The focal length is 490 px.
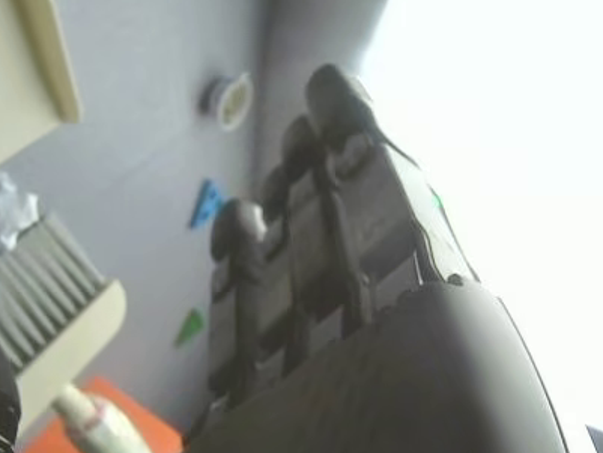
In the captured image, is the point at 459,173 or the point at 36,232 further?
the point at 459,173

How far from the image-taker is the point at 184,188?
445 mm

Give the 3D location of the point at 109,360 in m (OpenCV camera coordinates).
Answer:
(-0.182, 0.126, 0.447)

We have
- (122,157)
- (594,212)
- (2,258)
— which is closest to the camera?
(2,258)

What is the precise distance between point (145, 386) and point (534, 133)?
465 mm

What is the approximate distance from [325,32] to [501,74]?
0.463ft

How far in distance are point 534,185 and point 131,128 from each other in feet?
1.107

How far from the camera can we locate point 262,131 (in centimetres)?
52.8

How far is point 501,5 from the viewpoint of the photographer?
14.44 inches

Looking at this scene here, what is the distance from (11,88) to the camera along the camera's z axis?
0.816ft

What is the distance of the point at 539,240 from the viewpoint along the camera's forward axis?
19.00 inches

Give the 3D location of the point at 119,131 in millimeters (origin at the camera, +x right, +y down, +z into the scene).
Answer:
(-122, -63, 337)

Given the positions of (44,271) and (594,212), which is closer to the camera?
(44,271)

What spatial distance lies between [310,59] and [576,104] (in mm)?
211

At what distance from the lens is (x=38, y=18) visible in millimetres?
239

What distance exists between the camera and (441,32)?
39.8cm

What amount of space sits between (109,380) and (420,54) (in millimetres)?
402

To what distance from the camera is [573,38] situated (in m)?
0.360

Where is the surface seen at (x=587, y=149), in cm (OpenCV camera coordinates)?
(22.1, -5.8, 40.9)

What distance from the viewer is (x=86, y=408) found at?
0.334 meters

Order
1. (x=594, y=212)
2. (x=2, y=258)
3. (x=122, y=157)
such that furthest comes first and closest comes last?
1. (x=594, y=212)
2. (x=122, y=157)
3. (x=2, y=258)

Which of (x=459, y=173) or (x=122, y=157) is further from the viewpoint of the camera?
(x=459, y=173)

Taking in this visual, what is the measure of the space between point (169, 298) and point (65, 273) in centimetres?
19.0
